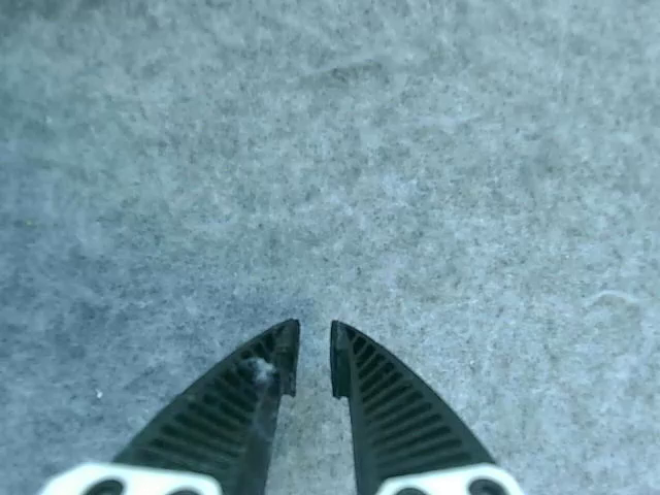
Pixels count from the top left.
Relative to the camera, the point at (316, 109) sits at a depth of 168 millimetres.
